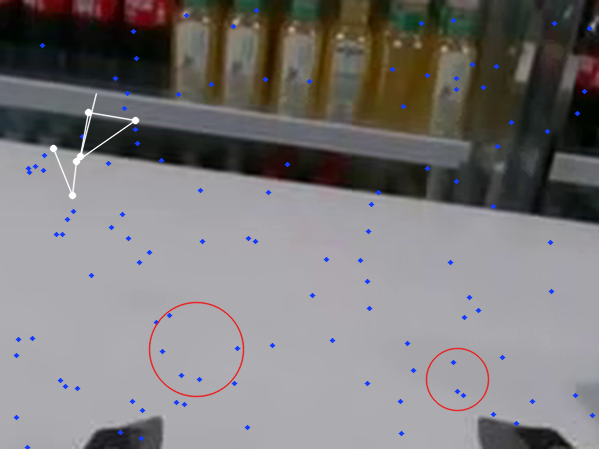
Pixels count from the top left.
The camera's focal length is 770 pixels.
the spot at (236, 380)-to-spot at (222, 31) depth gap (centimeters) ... 71
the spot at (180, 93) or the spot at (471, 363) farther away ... spot at (180, 93)
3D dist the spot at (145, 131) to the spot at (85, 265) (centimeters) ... 92
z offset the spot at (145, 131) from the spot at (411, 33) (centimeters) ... 27
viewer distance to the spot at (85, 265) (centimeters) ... 44
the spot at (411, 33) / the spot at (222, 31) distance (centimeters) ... 26
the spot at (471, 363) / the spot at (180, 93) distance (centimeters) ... 76
